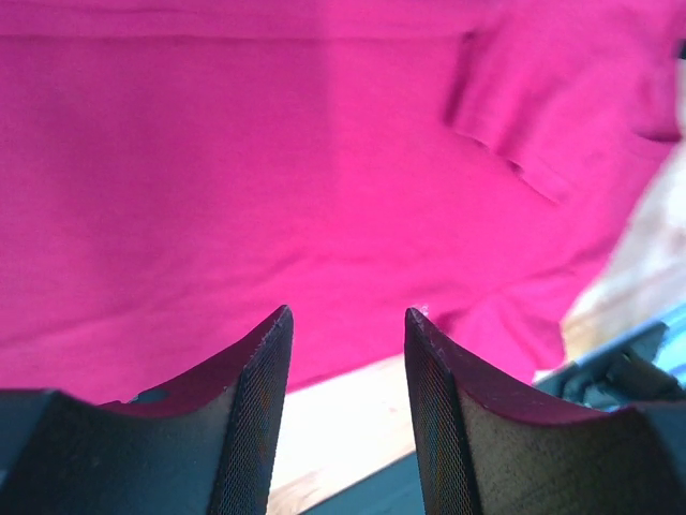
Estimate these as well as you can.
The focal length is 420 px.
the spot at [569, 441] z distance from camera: 1.7 inches
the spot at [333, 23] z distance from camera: 8.4 inches
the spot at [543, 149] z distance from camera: 12.7 inches
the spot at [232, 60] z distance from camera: 7.8 inches
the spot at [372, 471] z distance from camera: 15.6 inches
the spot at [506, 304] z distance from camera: 15.0 inches
